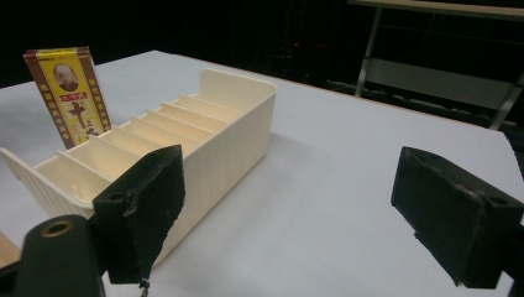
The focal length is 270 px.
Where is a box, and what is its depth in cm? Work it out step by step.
Location: (67, 93)
Edge pixels: (45, 101), (95, 77)
Apparent size = √((95 - 45)² + (101 - 77)²) = 55 px
Actual size ≈ 5.9 cm
Depth = focal length × actual size / apparent size = 270 × 5.9 / 55 = 29.0 cm
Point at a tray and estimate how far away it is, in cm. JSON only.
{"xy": [236, 124], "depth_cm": 24.1}
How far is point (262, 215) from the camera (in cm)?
27.1
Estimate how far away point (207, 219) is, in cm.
26.4
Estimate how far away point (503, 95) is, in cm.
148.3
